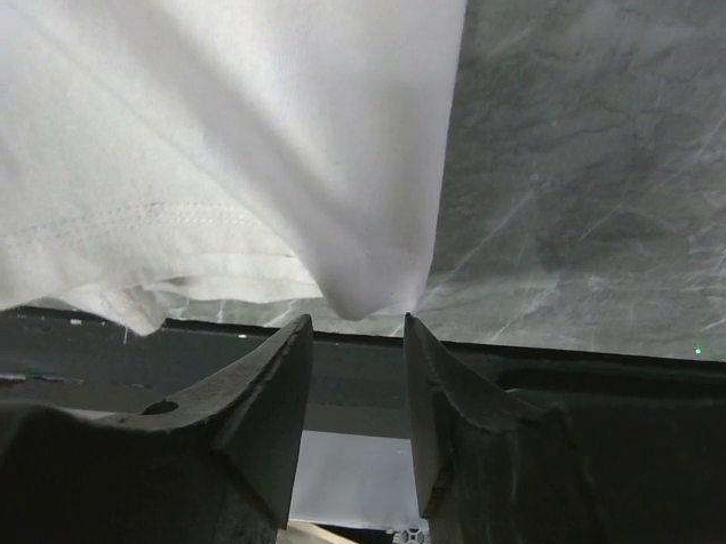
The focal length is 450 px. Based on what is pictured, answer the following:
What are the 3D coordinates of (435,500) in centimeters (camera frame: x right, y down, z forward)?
(1.2, 3.9, 7.6)

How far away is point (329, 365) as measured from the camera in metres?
0.215

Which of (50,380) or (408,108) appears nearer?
(408,108)

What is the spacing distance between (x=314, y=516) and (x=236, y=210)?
57.0cm

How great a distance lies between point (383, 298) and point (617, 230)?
2.87 inches

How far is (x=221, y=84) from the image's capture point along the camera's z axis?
9.6cm

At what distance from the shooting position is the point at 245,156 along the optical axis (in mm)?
107

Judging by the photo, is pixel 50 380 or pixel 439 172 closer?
pixel 439 172

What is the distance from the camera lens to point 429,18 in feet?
0.275

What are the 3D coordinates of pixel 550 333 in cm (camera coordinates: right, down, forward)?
(7.5, 2.4, 17.7)

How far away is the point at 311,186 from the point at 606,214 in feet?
0.270

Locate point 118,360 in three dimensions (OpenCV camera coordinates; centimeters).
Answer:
(-12.6, 4.6, 23.3)

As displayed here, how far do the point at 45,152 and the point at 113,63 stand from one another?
4.4 centimetres

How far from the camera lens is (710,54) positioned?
0.088 m

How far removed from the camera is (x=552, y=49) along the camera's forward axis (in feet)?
0.297

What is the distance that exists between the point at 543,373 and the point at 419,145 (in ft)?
0.470

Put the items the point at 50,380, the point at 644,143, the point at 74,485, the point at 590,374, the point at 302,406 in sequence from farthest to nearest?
the point at 50,380, the point at 590,374, the point at 302,406, the point at 644,143, the point at 74,485

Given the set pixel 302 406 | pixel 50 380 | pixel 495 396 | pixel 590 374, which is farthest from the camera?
pixel 50 380

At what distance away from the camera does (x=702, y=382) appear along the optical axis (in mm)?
196

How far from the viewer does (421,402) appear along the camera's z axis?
0.315ft

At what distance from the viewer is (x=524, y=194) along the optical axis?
0.122 m

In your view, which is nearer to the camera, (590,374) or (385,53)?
(385,53)

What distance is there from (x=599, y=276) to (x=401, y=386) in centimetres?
11.4
